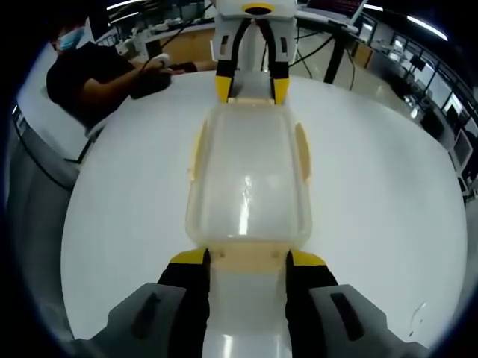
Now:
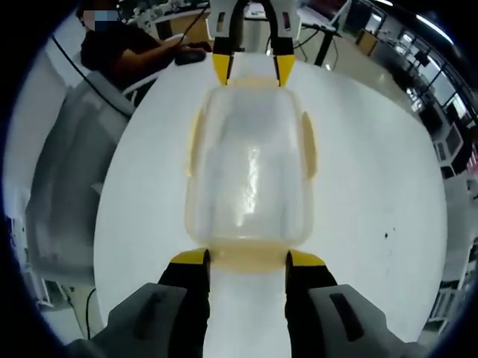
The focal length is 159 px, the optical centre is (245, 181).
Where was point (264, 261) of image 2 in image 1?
moved
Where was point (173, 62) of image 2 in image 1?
[129, 96]
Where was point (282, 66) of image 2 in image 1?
moved
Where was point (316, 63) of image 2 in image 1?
[325, 79]
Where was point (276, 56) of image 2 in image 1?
moved
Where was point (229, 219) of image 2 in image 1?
moved
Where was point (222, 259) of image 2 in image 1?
moved
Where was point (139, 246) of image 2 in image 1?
out of view
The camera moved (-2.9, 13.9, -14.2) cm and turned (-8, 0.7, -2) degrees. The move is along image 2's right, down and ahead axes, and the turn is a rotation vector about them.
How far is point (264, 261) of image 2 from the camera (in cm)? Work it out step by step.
Match in image 1: it moved, so can't triangulate
Estimated depth ≈ 11.0 cm
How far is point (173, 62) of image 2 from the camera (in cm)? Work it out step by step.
Match in image 1: (129, 96)
Lens distortion: too large to triangulate
Estimated depth ≈ 35.7 cm
